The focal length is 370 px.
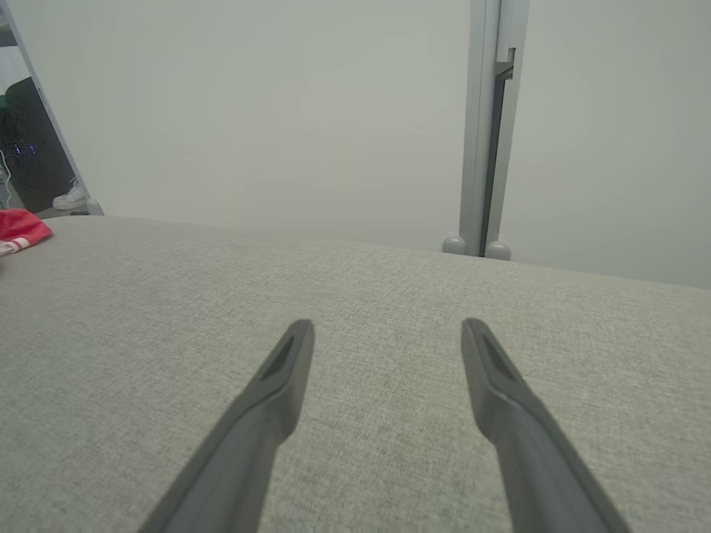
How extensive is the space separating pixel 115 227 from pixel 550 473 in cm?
47.0

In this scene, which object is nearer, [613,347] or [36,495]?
[36,495]

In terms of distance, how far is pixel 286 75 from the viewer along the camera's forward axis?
0.612m

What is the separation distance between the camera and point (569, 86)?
449 millimetres

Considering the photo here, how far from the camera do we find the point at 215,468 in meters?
0.059

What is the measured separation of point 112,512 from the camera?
0.382 ft

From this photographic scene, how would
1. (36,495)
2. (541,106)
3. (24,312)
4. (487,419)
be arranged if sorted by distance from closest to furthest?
(487,419)
(36,495)
(24,312)
(541,106)

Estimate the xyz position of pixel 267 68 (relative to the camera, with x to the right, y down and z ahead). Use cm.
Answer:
(-13.9, -31.6, 62.0)

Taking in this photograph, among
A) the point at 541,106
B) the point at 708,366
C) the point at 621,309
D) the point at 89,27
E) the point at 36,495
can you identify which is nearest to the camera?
the point at 36,495

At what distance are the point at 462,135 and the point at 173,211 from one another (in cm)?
68.6

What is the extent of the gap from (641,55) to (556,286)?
1.182 feet

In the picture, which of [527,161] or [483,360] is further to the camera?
[527,161]

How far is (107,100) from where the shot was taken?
0.816 m

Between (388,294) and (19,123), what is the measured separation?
2017mm

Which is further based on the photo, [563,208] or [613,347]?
[563,208]

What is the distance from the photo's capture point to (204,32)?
2.101 ft

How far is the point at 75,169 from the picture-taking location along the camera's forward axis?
97.6cm

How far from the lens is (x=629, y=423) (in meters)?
0.126

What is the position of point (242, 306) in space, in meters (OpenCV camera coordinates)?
(-0.068, 0.024, 0.225)

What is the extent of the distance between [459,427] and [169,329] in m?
0.164

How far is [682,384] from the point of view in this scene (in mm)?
141

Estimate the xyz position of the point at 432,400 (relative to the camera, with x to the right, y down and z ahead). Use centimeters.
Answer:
(3.2, 5.5, 14.5)

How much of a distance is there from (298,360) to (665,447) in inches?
5.27
